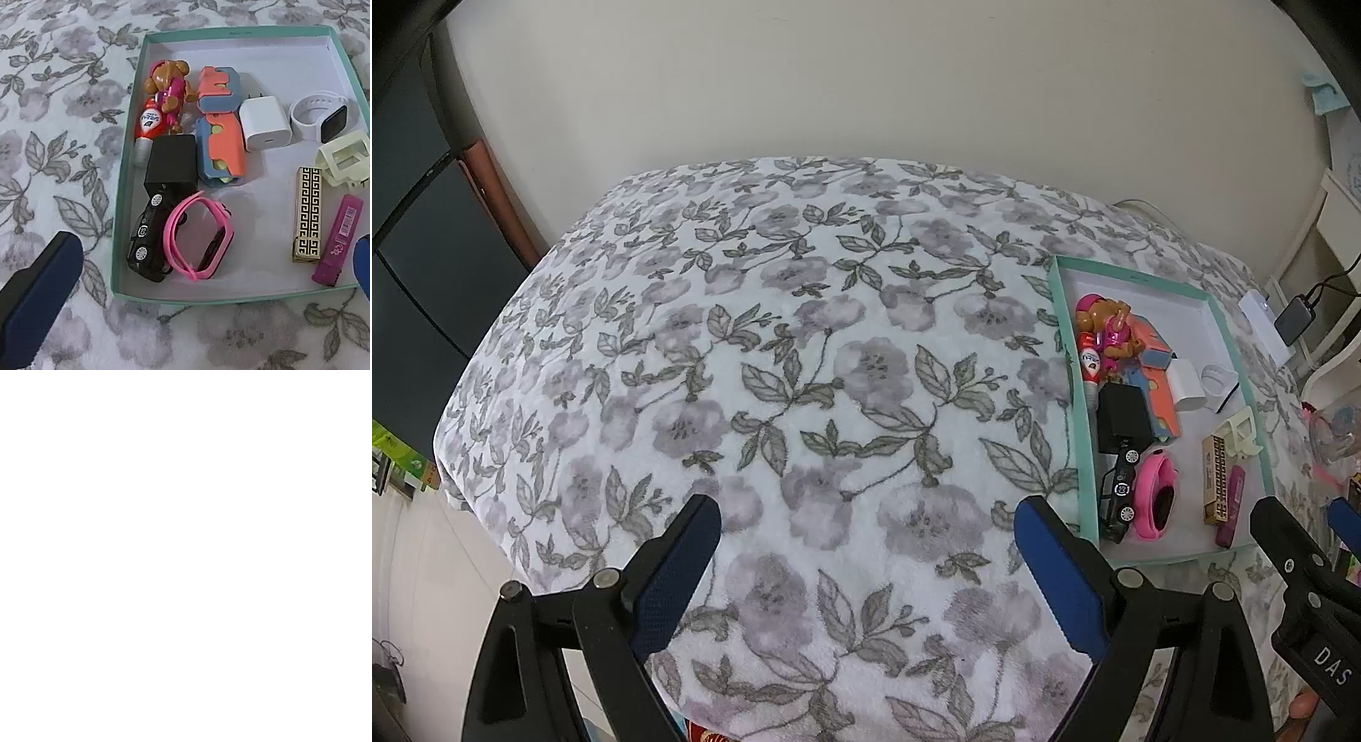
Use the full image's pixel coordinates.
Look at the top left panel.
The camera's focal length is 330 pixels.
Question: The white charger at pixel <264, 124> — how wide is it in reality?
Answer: ~4.2 centimetres

